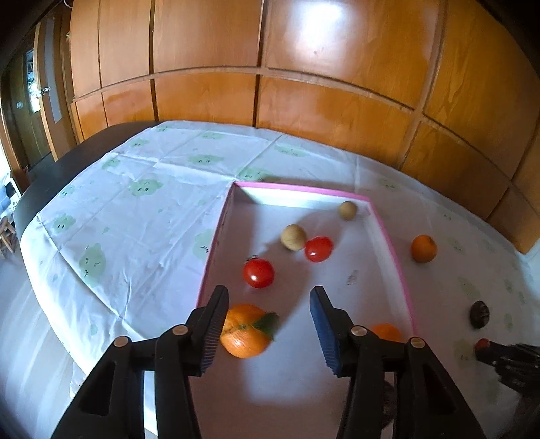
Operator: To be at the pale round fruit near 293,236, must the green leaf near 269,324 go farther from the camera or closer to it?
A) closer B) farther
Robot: B)
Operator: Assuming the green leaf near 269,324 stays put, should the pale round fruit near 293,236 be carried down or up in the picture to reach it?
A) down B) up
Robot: A)
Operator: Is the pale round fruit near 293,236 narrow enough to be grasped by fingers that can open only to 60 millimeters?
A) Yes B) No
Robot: A)
